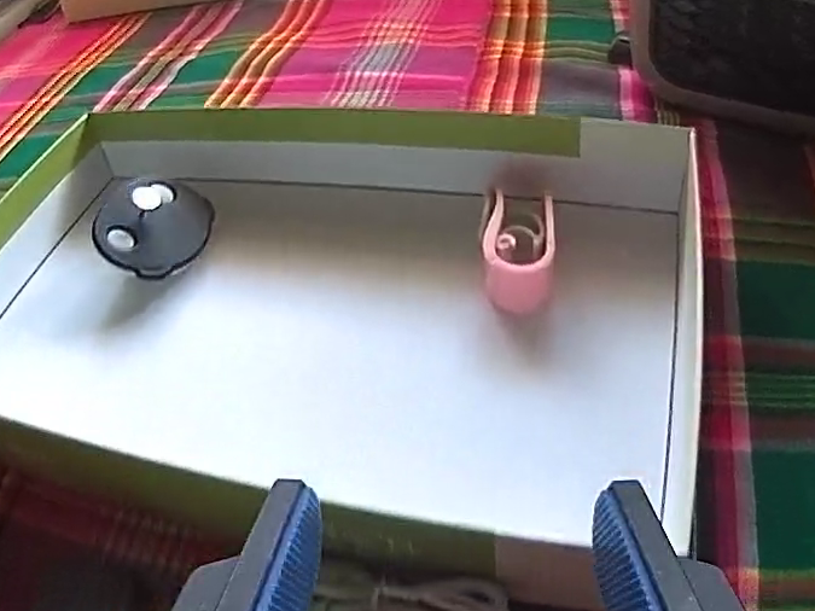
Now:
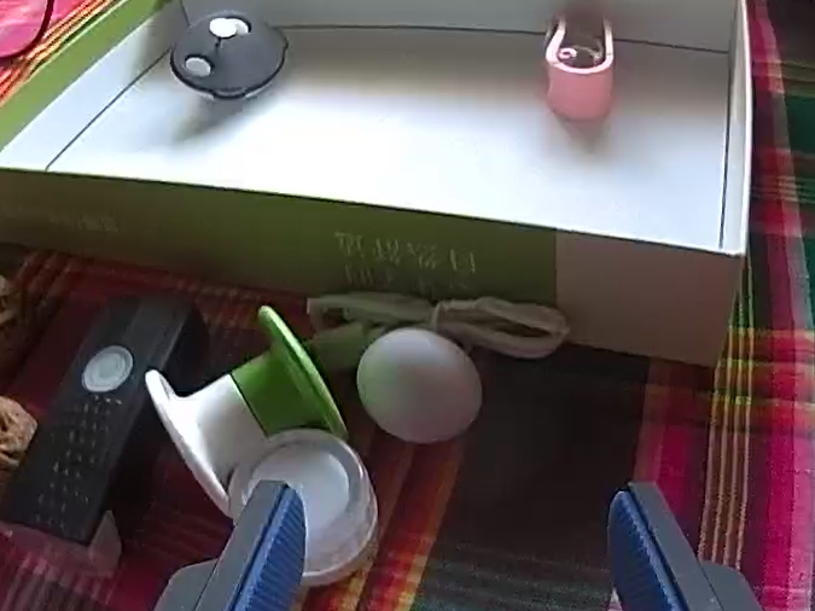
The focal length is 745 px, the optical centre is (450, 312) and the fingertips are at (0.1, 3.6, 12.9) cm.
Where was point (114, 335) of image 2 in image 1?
[62, 604]
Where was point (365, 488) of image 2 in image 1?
out of view
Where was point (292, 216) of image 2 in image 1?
[224, 493]
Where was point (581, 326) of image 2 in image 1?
[522, 591]
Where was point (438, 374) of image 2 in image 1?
out of view
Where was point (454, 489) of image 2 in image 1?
out of view
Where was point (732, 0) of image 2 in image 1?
[682, 162]
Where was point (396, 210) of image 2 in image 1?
[330, 504]
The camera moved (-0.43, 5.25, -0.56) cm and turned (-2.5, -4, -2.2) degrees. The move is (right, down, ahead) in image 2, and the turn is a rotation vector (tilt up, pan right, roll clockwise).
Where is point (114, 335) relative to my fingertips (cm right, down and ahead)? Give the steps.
Match in image 1: (62, 604)
Lens distortion: too large to triangulate
Depth ≈ 16.1 cm
Right of the camera ≈ -7.8 cm
Down from the camera ≈ 0.5 cm
Offset = (right, down, depth) − fingertips = (-7.8, 0.5, 16.1) − (0.1, 3.6, 12.9) = (-7.9, -3.1, 3.2) cm
Between the fingers? no
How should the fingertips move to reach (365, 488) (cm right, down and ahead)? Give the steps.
Match in image 1: out of view, so can't triangulate
Depth ≈ 13.4 cm
Right of the camera = (x − centre x) × depth ÷ focal length = (365 − 450) × 13.4 ÷ 745 = -1.5 cm
Down from the camera = (y − centre y) × depth ÷ focal length = (488 − 312) × 13.4 ÷ 745 = 3.2 cm
Offset = (right, down, depth) − fingertips = (-1.5, 3.2, 13.4) − (0.1, 3.6, 12.9) = (-1.6, -0.4, 0.5) cm
Between the fingers? maybe
